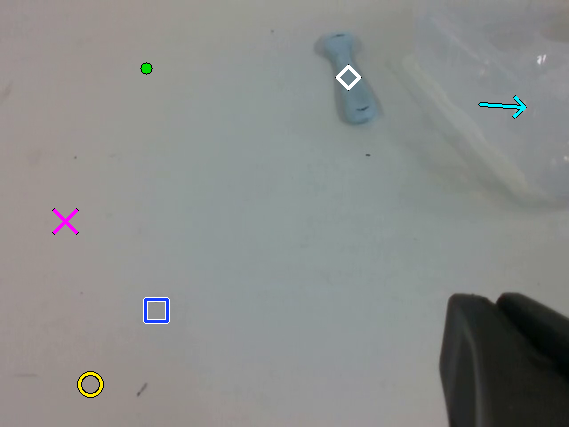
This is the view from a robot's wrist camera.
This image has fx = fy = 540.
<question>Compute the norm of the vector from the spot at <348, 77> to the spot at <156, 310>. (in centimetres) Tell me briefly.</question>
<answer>Around 24.0 cm.</answer>
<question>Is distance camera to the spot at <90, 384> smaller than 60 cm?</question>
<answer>Yes</answer>
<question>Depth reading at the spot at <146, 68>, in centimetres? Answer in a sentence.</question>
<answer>It's roughly 46.1 cm from the lens.</answer>
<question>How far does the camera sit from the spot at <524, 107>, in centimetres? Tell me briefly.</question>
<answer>Depth: 33.9 cm.</answer>
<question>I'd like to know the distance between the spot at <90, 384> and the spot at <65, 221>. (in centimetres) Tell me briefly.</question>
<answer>Roughly 12.1 cm.</answer>
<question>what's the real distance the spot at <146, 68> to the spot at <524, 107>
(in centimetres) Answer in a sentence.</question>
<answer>They're about 29.9 cm apart.</answer>
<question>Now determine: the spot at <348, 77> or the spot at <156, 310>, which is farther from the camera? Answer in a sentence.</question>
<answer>The spot at <348, 77> is the farther one.</answer>
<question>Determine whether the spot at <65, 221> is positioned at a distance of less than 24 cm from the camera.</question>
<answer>No</answer>
